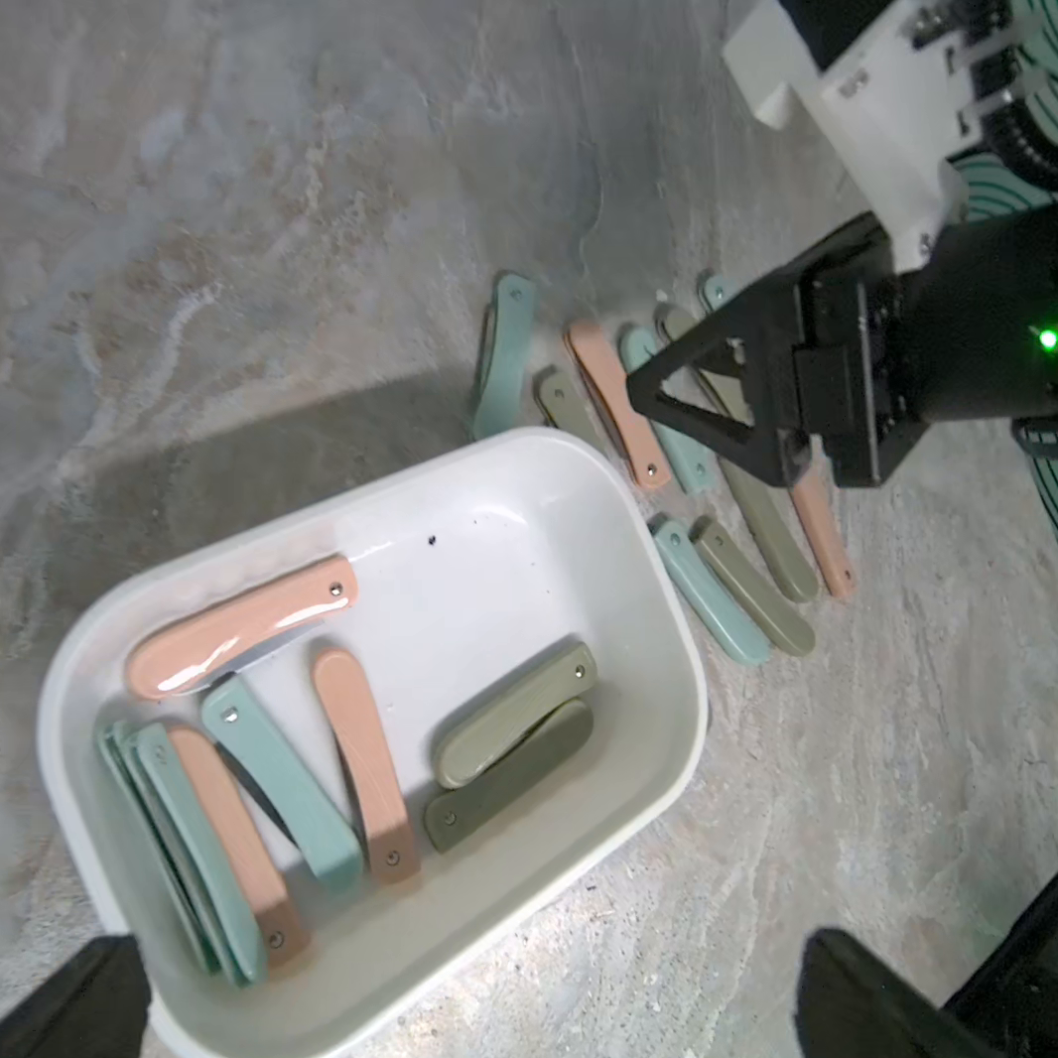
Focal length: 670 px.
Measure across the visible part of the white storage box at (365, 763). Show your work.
Physical span ~ 24.6 cm
Edges: (84, 882), (688, 629)
Apparent span = sqrt((688 - 84)**2 + (882 - 629)**2) = 655 px
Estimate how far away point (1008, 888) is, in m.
0.46
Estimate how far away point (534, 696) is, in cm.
32.8
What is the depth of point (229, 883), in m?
0.25
